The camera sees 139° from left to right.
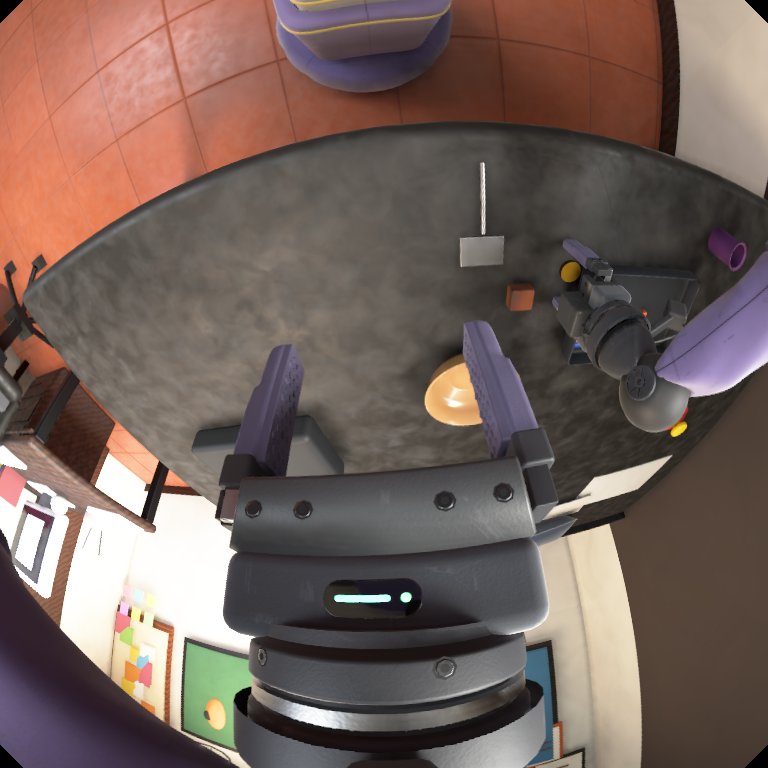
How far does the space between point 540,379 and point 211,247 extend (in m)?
0.49

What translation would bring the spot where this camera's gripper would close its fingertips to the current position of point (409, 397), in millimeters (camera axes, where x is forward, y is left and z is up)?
(359, -41, -36)

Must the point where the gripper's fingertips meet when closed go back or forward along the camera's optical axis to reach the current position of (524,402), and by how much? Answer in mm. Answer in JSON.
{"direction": "back", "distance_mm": 40}

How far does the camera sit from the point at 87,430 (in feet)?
4.91

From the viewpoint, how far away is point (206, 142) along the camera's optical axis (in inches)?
27.23

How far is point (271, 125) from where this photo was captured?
0.69m

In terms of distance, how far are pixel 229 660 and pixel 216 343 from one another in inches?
98.32

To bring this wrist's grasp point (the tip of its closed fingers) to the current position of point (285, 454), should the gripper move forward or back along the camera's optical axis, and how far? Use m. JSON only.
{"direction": "back", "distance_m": 0.024}

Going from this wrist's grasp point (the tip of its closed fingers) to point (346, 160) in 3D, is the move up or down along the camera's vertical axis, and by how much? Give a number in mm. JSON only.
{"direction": "up", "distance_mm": 191}

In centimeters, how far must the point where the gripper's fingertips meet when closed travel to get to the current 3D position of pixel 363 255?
22.4

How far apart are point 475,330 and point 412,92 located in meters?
0.97

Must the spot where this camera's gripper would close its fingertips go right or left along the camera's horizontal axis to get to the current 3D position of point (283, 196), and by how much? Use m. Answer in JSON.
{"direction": "left", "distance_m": 0.097}

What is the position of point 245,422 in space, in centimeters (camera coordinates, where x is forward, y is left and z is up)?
(9.9, 4.7, -1.3)

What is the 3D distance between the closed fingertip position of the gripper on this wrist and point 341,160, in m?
0.22

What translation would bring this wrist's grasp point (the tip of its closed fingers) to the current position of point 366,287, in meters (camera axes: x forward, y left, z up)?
(0.217, 0.018, 0.094)

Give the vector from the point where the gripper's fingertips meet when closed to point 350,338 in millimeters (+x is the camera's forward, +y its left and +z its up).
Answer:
(271, 41, 43)

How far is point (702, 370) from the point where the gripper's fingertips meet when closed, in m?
0.22

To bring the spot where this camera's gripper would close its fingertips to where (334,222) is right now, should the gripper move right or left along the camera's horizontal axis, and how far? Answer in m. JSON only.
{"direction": "left", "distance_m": 0.048}

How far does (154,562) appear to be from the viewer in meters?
2.08

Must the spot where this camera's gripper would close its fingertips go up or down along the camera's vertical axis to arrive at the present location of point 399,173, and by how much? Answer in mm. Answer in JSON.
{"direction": "up", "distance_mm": 182}
